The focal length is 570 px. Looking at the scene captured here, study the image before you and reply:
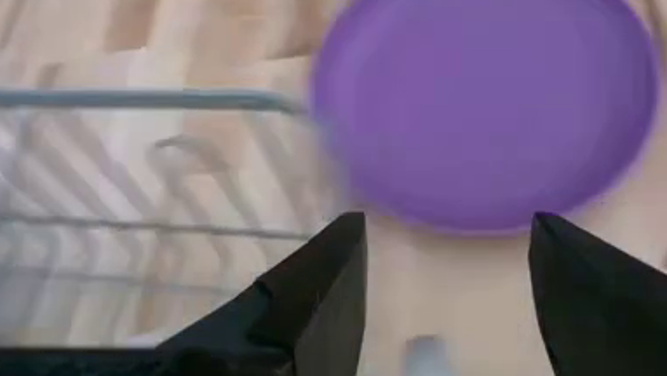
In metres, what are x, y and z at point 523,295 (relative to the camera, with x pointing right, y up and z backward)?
(0.095, -0.053, -0.278)

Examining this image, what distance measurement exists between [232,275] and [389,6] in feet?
0.628

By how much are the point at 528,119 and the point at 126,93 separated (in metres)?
0.268

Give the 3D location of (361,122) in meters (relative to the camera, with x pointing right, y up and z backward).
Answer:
(0.017, 0.040, -0.338)

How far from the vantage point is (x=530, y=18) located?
330 mm

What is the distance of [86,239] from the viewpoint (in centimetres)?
35.4

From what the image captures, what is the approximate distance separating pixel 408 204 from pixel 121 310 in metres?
0.170

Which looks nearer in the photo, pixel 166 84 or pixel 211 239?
pixel 211 239

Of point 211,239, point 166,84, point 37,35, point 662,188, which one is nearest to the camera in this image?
point 662,188

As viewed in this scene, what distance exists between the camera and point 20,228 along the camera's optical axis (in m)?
0.370

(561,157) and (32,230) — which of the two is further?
(32,230)

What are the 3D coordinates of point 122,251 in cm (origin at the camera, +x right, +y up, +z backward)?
(-12.2, -3.6, -34.4)

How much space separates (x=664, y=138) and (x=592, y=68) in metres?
0.054

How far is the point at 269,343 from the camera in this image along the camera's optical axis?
0.062m

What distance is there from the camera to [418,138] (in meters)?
0.323

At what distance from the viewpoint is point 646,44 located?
0.953 ft

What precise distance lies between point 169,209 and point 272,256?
0.075m

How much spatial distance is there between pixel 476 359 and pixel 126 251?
20.7cm

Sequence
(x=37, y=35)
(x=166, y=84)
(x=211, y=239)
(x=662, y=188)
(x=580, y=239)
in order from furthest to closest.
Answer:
(x=37, y=35) → (x=166, y=84) → (x=211, y=239) → (x=662, y=188) → (x=580, y=239)

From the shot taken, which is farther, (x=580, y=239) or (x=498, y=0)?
(x=498, y=0)

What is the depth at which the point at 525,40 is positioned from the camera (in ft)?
1.071

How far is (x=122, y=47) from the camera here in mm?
420

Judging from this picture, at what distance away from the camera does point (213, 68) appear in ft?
1.277
